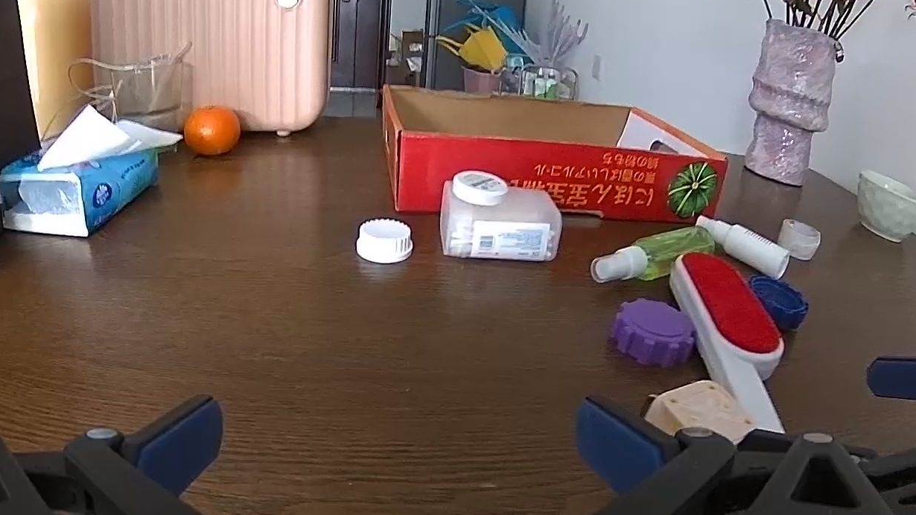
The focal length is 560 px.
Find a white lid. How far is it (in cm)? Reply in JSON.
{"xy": [479, 188], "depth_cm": 38.9}
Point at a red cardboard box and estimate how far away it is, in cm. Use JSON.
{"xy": [612, 161], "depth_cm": 46.5}
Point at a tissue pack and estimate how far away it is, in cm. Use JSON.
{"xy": [70, 202], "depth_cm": 38.9}
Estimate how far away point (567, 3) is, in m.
2.264
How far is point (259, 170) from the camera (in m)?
0.559
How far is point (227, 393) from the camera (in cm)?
26.4
